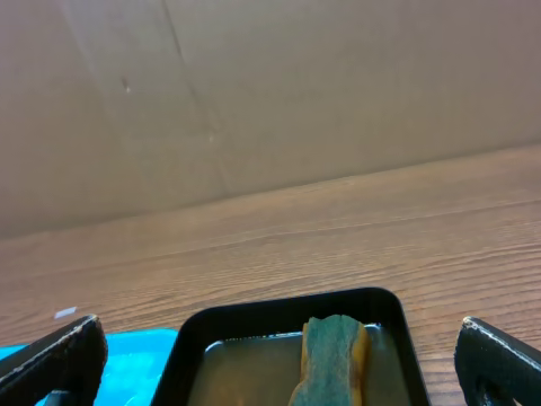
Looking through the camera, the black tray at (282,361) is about 0.310 meters away.
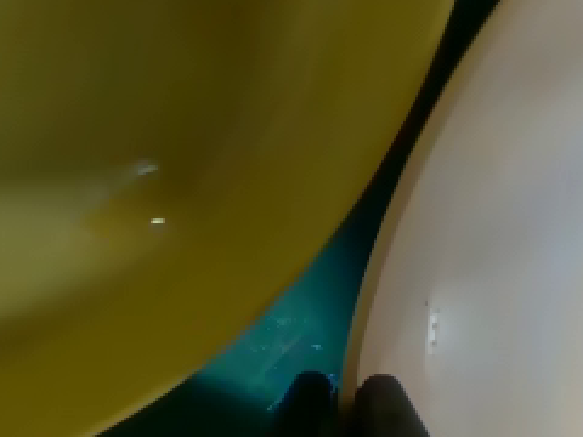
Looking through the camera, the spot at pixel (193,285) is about 0.107 meters away.
